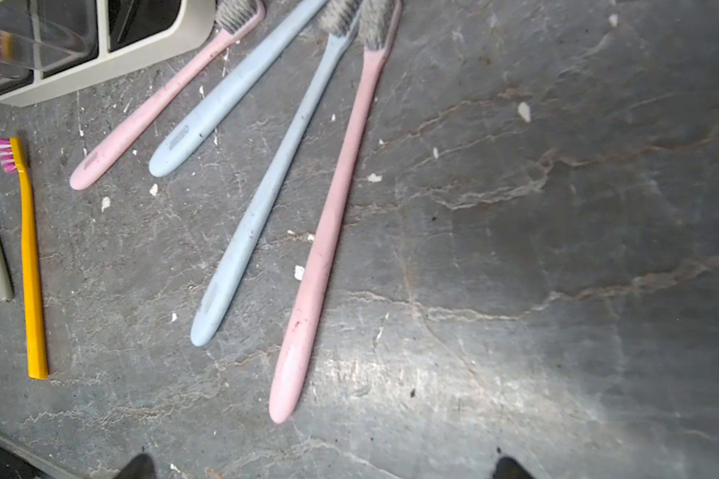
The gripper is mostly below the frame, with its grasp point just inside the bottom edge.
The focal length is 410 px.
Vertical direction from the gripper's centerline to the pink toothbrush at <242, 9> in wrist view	Up.
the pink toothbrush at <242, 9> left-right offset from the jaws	Left: 4.1 centimeters.
